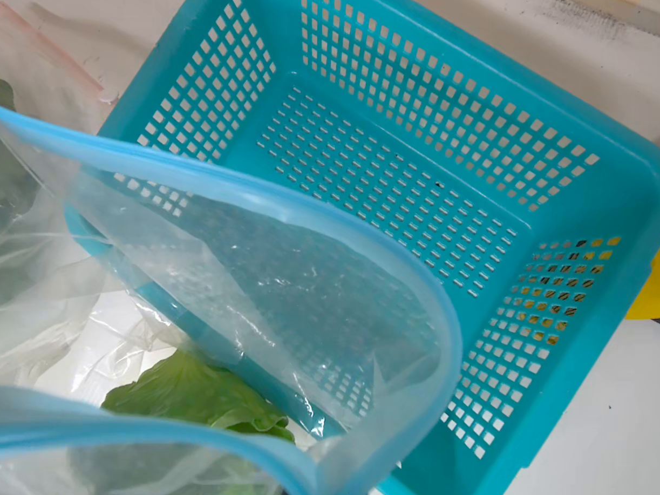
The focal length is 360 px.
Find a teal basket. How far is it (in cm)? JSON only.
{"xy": [305, 81], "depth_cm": 36.4}
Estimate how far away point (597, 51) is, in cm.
34.6
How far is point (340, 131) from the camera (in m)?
0.36
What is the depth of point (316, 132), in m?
0.36
